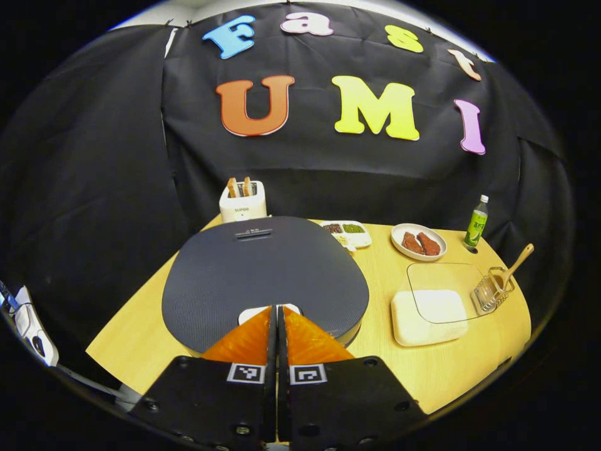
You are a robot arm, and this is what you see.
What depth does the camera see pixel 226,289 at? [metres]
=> 0.160 m
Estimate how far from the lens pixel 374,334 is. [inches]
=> 11.4 in
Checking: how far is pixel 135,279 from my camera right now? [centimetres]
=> 61.8 cm
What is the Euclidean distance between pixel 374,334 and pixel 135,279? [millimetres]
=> 914 mm
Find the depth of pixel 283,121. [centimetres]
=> 64.6 cm
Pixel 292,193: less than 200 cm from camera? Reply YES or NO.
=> YES
